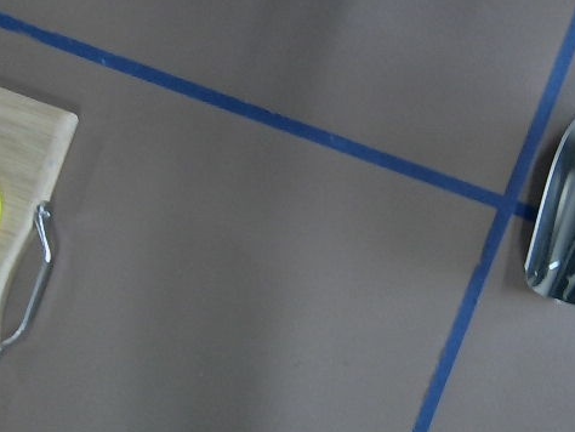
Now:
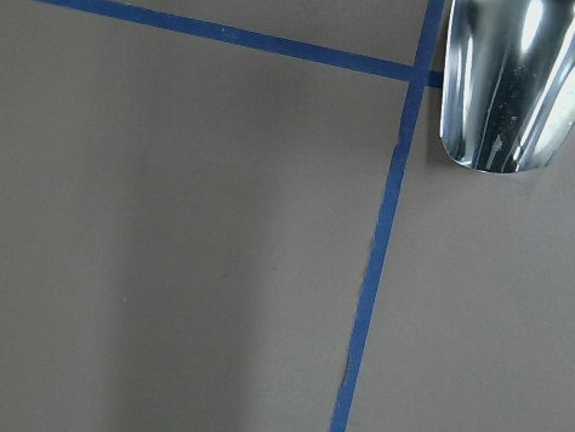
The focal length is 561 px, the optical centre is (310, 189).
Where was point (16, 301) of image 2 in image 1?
[98, 363]
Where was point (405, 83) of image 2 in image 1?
[494, 209]
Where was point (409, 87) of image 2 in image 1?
[497, 213]
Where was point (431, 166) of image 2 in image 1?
[507, 289]
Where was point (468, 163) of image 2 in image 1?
[544, 291]
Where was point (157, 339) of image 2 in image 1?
[226, 417]
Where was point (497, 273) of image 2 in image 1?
[555, 398]
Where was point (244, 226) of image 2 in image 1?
[324, 321]
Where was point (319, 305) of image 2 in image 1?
[385, 405]
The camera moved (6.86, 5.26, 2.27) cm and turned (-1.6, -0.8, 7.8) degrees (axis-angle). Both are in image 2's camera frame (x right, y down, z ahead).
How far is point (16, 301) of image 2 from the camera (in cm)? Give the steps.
Match in image 1: (98, 363)
Lens distortion: small
With the camera's turn undone = (98, 363) rotated by (1.6, 0.8, -7.8) degrees = (133, 371)
Shift in x = 133 - 16 = 117 px
Pixels from centre = 133 - 310 = -177 px
Depth = (focal length * move right - pixels from centre * move ahead) / shift = (561 * 6.86 - (-177) * 2.27) / 117 = (3848.46 - (-401.79)) / 117 = 4250.25 / 117 = 36.3 cm
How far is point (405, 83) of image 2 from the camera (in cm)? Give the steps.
Match in image 1: (494, 209)
Lens distortion: small
With the camera's turn undone = (494, 209) rotated by (1.6, 0.8, -7.8) degrees = (503, 168)
Shift in x = 503 - 405 = 98 px
Pixels from centre = 503 - 310 = 193 px
Depth = (focal length * move right - pixels from centre * move ahead) / shift = (561 * 6.86 - 193 * 2.27) / 98 = (3848.46 - 438.11) / 98 = 3410.35 / 98 = 34.8 cm
